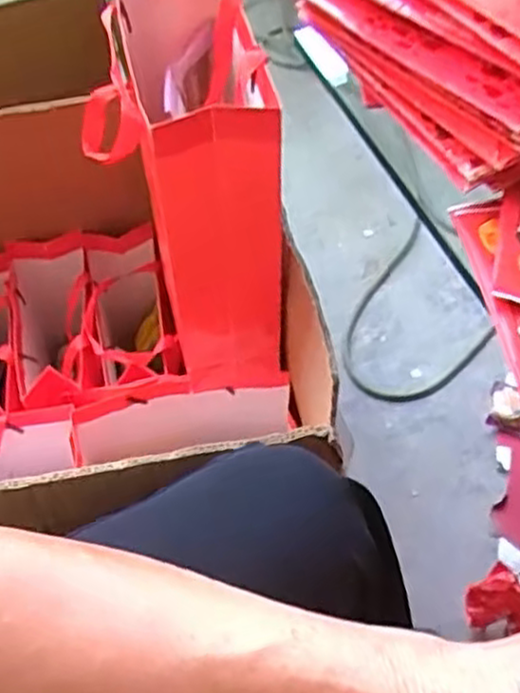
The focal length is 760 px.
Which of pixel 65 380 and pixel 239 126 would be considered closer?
pixel 239 126

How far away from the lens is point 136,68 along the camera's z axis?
0.654m

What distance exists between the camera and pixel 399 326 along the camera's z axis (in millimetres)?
1014

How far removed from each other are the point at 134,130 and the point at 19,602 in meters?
0.274

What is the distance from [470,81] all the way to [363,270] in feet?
2.125

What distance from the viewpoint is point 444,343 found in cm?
99.1

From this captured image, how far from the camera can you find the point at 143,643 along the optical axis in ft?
0.859

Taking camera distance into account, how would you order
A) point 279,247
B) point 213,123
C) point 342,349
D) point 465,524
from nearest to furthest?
point 213,123
point 279,247
point 465,524
point 342,349

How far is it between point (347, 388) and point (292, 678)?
70.5cm

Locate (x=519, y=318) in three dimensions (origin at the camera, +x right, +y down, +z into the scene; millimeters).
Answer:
(133, -14, 393)

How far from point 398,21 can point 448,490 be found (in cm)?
54.4

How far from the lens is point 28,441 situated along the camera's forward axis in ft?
2.137

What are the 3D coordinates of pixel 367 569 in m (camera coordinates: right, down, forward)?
(0.051, 0.105, 0.351)

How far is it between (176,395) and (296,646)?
0.404 m

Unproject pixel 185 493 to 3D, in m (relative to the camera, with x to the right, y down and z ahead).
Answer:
(-0.036, 0.071, 0.359)

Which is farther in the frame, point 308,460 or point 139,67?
point 139,67

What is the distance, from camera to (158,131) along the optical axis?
41.6cm

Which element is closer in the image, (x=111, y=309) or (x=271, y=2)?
(x=111, y=309)

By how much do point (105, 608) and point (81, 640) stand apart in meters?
0.014

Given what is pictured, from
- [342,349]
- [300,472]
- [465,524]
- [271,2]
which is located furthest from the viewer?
[271,2]

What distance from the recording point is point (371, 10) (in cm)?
47.6

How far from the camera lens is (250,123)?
42.1 cm

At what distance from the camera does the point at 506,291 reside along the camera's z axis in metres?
0.397
